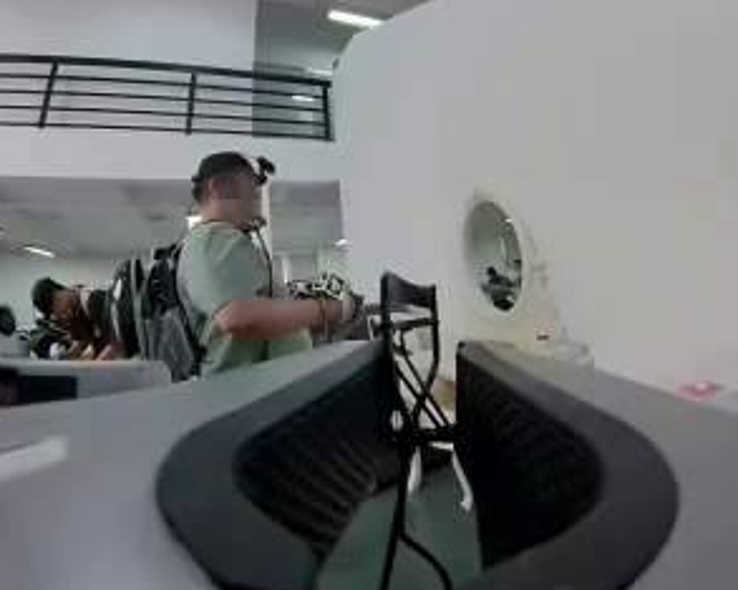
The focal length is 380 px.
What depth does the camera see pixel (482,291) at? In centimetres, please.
201.9 cm.
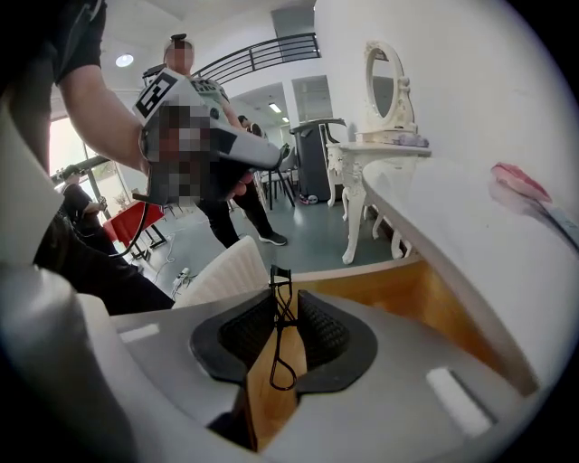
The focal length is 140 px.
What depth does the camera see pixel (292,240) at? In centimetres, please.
129.7 cm.
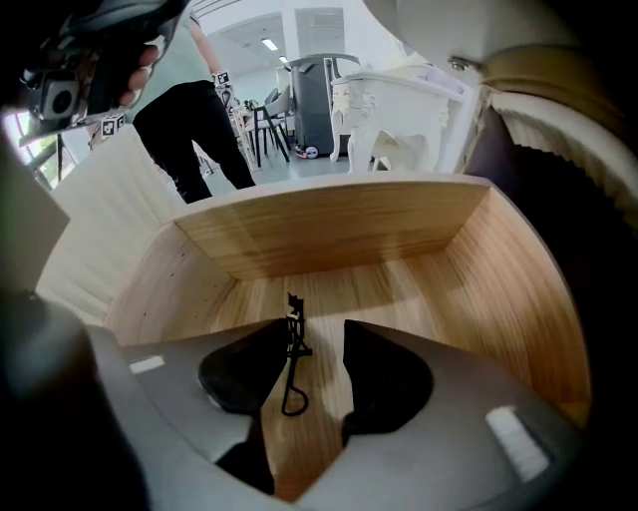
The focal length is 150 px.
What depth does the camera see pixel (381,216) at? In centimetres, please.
11.2 cm.
